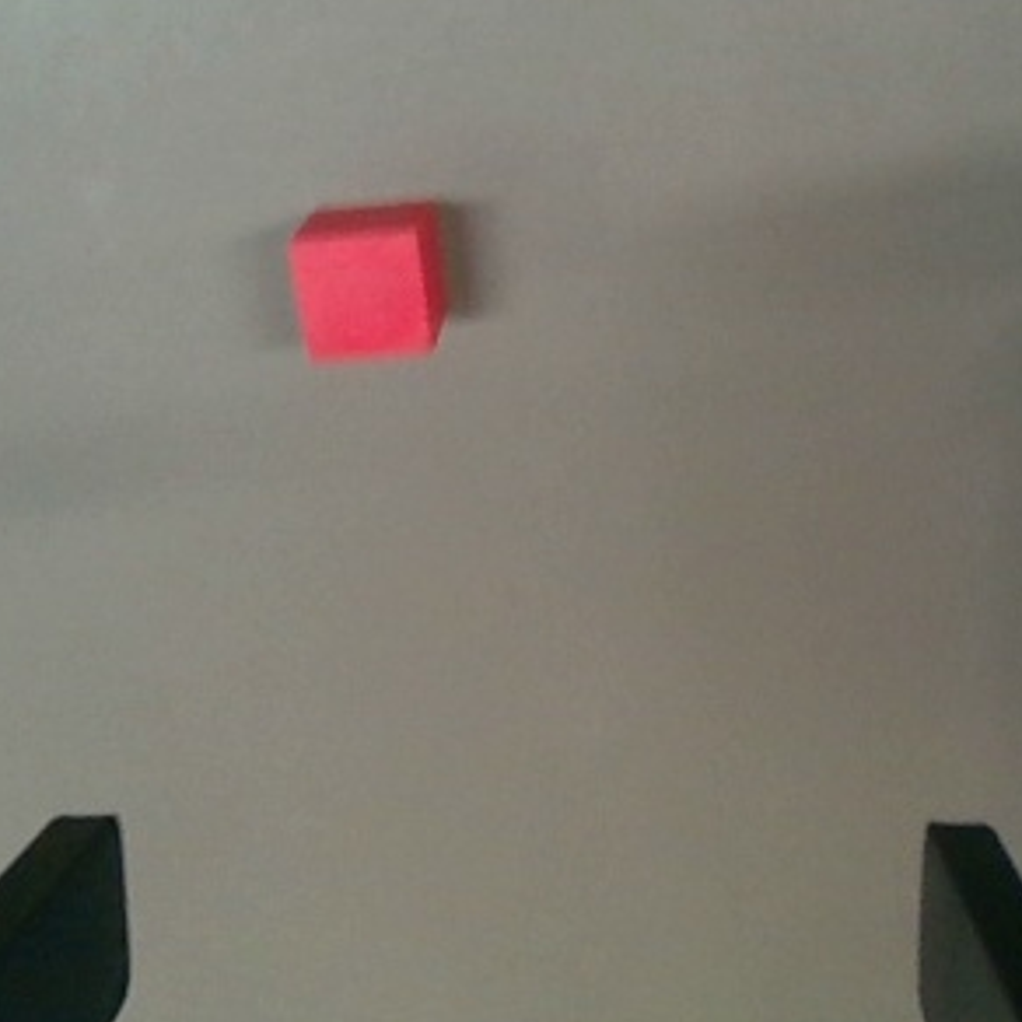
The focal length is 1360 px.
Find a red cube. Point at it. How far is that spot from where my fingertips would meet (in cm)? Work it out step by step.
Where the fingertips would meet: pixel (520, 909), depth ≈ 16.4 cm
Red cube: pixel (369, 285), depth ≈ 36.4 cm
Forward = object depth - fingertip depth = 36.4 - 16.4 = 20.0 cm
Right of the fingertips ≈ -5.3 cm
Down from the fingertips ≈ -9.2 cm
Straight-line distance = √(forward² + right² + down²) = √(20.0² + (-5.3)² + (-9.2)²) = 22.6 cm
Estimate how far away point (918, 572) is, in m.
0.42
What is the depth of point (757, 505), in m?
0.41
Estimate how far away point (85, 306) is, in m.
0.40
